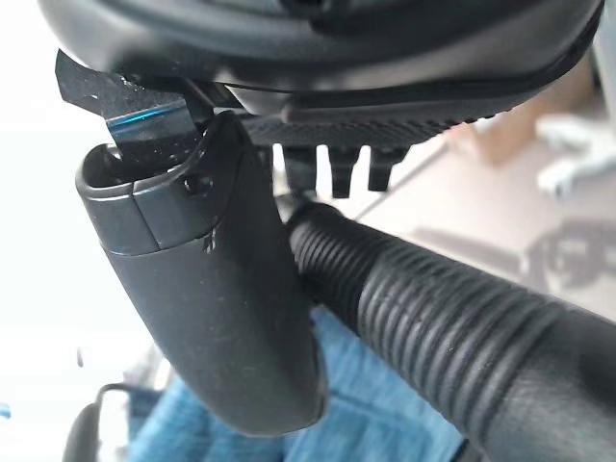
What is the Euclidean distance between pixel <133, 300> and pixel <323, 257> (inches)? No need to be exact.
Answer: about 2 inches
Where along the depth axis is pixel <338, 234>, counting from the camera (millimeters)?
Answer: about 90 millimeters
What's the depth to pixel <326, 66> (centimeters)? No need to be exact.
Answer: about 5 centimeters
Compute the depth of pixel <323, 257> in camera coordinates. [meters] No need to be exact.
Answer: about 0.09 meters
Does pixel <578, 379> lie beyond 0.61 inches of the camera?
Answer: yes
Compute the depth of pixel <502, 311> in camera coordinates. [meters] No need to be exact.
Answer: about 0.04 meters
